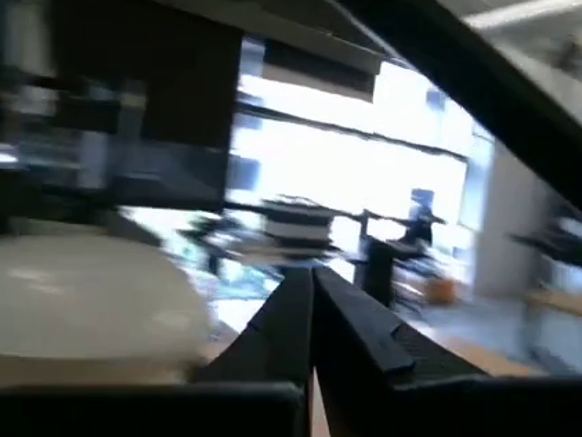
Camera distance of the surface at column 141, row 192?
About 3.11 m.

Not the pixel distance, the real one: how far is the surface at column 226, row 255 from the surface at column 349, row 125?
About 2.11 m.

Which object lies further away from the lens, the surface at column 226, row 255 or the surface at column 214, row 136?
The surface at column 214, row 136.

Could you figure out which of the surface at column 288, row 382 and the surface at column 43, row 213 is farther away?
The surface at column 43, row 213.

